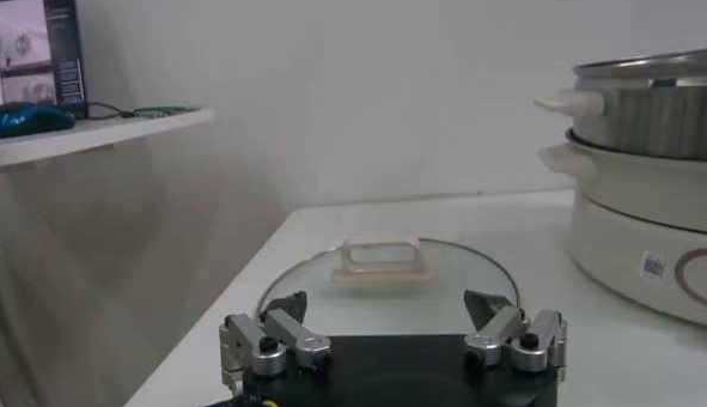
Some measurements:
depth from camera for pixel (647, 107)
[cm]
Looks like 30.9 centimetres.
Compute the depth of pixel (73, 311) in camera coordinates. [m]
Maybe 0.999 metres.
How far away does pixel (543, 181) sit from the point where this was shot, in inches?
About 27.7 inches.
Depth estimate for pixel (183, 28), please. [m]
Roughly 0.733 metres from the viewpoint.
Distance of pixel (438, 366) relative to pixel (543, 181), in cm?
They're about 64.2 centimetres apart.
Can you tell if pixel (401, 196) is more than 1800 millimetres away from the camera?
No
